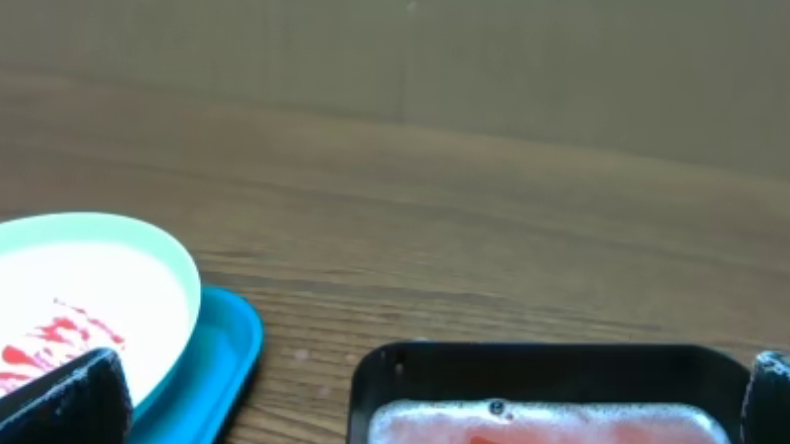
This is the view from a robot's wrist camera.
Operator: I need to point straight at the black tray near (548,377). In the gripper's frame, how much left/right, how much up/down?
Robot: 55mm to the right and 161mm down.
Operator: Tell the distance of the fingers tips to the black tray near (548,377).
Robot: 239mm.
